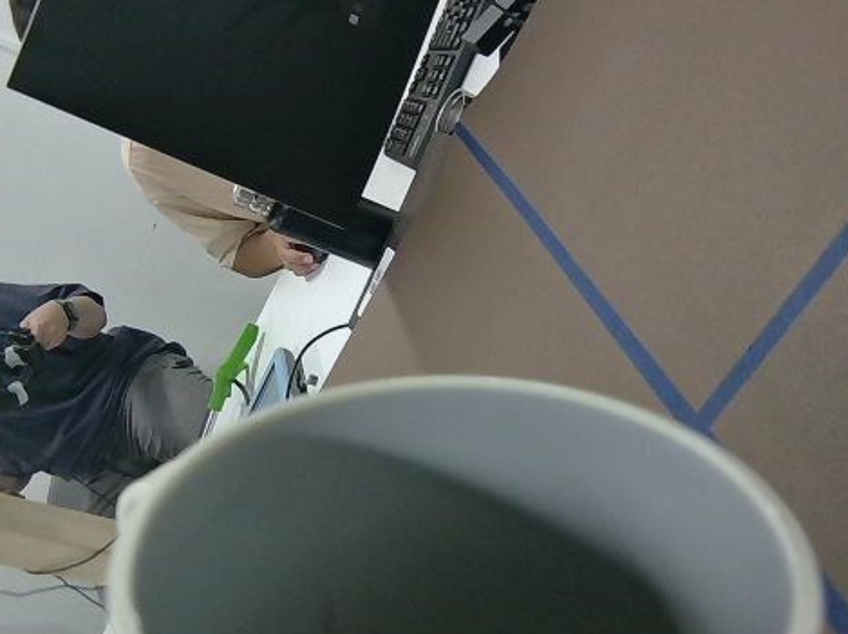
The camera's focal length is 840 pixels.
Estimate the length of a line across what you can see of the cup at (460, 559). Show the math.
True span ≈ 9.9 cm
Edge pixels: (113, 559), (812, 559)
Span in the image = 812 − 113 = 699 px
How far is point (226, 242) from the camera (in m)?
1.559
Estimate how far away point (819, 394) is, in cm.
31.5
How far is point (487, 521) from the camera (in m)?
0.154
